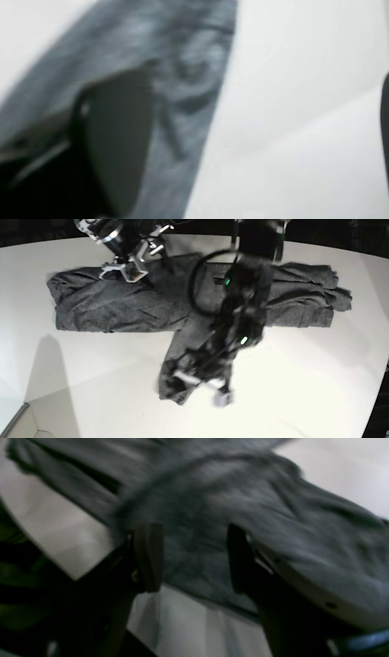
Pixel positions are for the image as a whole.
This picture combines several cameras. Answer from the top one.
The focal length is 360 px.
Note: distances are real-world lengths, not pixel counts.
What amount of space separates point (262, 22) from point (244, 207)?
15.0 cm

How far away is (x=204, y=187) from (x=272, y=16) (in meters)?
0.158

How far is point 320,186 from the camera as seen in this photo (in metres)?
0.275

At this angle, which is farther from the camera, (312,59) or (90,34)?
(312,59)

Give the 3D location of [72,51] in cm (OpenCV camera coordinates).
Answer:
(-6.4, -3.1, 21.4)

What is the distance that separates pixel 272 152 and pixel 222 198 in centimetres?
5.5

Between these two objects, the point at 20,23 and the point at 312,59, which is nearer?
the point at 20,23

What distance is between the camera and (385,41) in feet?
1.270

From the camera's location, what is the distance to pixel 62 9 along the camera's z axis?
8.51 inches

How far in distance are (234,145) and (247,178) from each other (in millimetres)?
25

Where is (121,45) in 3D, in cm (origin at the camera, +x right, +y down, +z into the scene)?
(-4.2, -3.9, 23.0)

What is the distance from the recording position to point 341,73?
12.90 inches

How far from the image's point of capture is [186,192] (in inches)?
8.82

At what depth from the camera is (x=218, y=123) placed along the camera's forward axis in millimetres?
247

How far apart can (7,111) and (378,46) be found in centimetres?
35.6

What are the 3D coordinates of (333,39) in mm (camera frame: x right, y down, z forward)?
(138, -70, 335)

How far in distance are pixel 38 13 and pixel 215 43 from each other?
0.109 metres

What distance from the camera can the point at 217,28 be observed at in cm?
26.5

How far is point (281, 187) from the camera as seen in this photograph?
0.843 feet

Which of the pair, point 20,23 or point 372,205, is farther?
point 372,205

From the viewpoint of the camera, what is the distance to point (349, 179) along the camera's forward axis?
29.2cm
